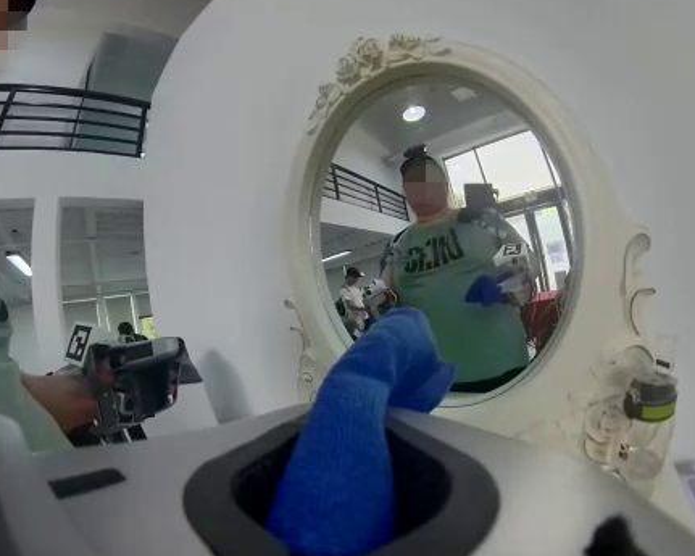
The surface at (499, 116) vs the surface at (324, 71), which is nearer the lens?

the surface at (499, 116)

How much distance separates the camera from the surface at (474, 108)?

roughly 0.31 meters

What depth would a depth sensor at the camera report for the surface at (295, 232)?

roughly 0.49 meters

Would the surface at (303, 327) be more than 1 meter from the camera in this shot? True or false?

false

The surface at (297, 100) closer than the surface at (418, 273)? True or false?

false

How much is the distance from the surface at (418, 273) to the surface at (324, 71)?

roughly 0.50 meters

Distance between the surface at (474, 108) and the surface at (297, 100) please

roughly 0.42 meters

